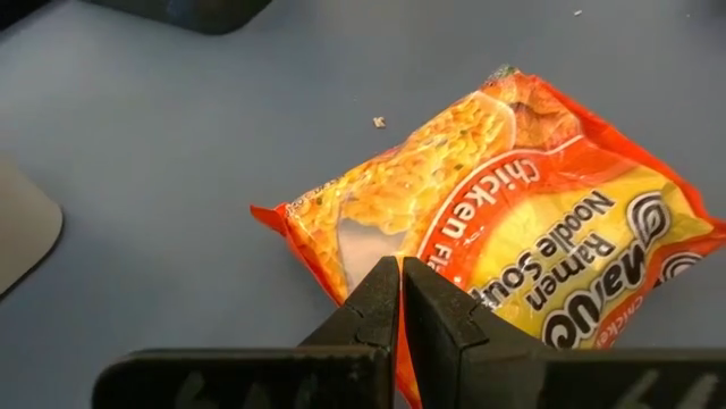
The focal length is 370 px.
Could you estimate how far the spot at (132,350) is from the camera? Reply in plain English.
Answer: Looks like 14.8 centimetres.
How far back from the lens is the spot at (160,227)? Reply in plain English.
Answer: It's 17.8 centimetres away.
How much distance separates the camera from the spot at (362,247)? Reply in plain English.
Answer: The spot at (362,247) sits about 12.5 centimetres away.
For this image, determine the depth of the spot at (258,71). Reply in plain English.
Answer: About 23.8 centimetres from the camera.
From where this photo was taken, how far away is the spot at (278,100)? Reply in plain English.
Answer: Somewhere near 22.1 centimetres.
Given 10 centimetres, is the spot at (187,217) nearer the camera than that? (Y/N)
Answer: N
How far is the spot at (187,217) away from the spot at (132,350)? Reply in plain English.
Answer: Roughly 6.3 centimetres in a straight line.
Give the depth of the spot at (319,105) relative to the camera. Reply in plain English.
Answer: Roughly 21.7 centimetres from the viewpoint.
